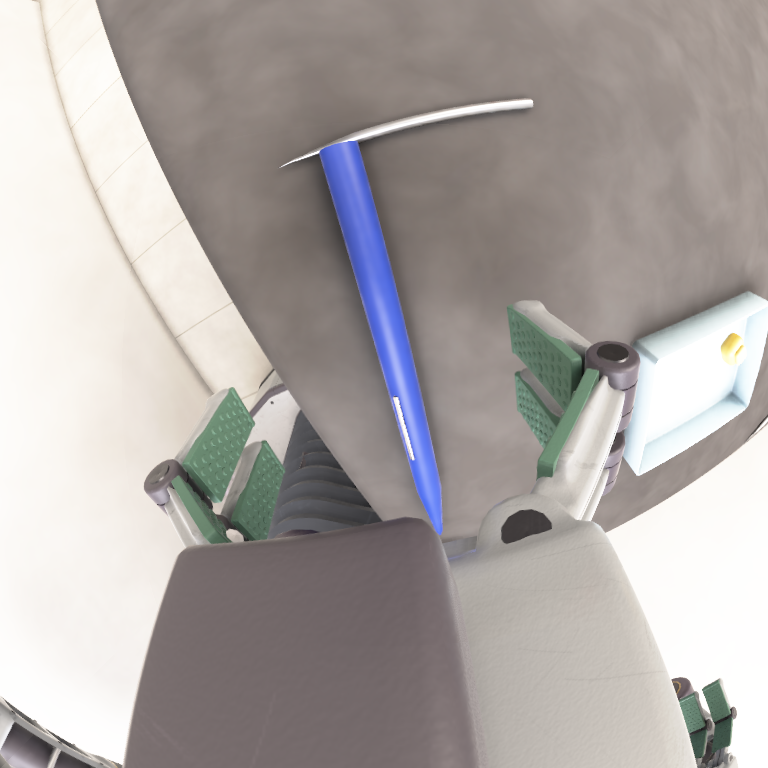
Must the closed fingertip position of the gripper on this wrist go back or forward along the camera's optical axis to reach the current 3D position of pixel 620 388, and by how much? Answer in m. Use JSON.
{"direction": "back", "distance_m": 0.067}

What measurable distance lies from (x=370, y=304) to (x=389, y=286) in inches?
0.49

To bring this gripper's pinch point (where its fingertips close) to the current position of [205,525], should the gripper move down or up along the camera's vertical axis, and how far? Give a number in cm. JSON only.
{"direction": "down", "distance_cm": 2.7}

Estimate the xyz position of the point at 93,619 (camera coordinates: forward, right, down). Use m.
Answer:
(0.355, -0.568, 0.461)

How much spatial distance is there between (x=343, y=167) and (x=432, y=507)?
0.22 meters

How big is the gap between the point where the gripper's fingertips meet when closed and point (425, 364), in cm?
6.4

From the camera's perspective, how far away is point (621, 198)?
0.455ft

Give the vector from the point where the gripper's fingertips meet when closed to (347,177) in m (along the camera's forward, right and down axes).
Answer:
(-0.013, -0.014, -0.094)

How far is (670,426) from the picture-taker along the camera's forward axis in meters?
0.23

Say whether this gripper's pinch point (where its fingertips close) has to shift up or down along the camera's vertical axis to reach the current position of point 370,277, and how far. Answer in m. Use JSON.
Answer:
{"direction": "up", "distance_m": 0.055}

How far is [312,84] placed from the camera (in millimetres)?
110

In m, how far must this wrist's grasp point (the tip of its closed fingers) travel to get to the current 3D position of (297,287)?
0.08

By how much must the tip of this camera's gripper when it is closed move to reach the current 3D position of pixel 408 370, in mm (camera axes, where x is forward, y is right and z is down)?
(39, 14, -13)

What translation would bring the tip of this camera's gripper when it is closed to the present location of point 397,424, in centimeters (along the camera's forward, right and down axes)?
(7.8, 1.0, 2.0)

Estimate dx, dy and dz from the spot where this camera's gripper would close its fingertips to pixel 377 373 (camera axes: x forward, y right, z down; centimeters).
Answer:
(5.8, -0.3, -1.2)

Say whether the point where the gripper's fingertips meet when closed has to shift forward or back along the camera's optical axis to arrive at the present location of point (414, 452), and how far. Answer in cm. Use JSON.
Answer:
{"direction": "forward", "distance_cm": 6.8}

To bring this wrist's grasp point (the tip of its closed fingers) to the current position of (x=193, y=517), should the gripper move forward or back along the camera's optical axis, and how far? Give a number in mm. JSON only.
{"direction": "back", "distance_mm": 67}

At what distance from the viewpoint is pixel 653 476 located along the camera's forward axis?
0.27 meters

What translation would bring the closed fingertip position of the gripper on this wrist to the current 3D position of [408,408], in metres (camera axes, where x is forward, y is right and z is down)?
(0.050, 0.015, 0.008)
